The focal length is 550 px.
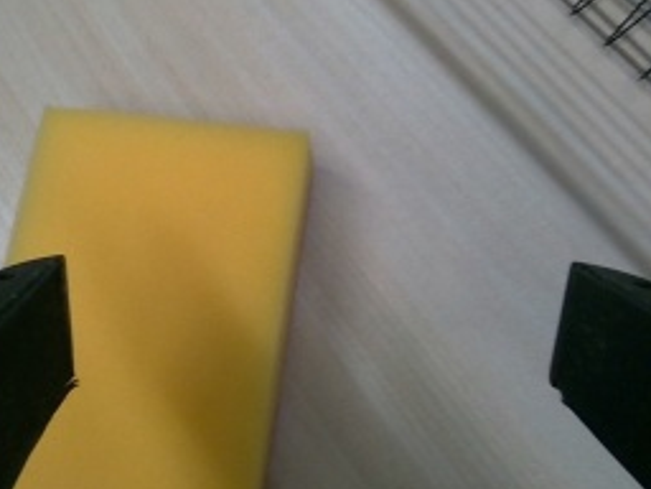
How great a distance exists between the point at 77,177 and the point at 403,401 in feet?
0.333

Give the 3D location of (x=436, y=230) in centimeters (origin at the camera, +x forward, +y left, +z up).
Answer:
(15.7, -3.0, 0.4)

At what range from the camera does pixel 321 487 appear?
0.145 meters

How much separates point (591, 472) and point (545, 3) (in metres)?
0.128

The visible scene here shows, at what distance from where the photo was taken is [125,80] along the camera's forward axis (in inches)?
6.57

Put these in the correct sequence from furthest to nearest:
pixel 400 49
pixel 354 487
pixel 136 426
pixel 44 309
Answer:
pixel 400 49, pixel 354 487, pixel 136 426, pixel 44 309

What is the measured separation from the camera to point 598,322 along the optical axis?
0.286ft

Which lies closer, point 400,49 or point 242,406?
point 242,406

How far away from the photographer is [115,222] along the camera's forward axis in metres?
0.129

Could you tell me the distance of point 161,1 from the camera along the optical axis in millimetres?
172

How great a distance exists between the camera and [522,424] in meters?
0.148

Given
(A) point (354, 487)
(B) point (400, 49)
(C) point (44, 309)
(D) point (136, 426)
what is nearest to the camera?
(C) point (44, 309)

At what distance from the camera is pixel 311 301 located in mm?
154

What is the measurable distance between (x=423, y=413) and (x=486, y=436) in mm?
16

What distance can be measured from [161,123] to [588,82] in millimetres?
119

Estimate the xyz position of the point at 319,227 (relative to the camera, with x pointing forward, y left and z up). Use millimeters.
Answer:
(157, 2, 5)

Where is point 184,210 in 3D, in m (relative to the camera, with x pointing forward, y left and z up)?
(0.129, 0.034, 0.008)

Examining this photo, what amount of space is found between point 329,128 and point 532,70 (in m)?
0.060

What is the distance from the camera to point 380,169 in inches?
6.31

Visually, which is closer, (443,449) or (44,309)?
(44,309)

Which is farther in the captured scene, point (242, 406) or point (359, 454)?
point (359, 454)

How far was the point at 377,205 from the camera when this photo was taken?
0.520ft
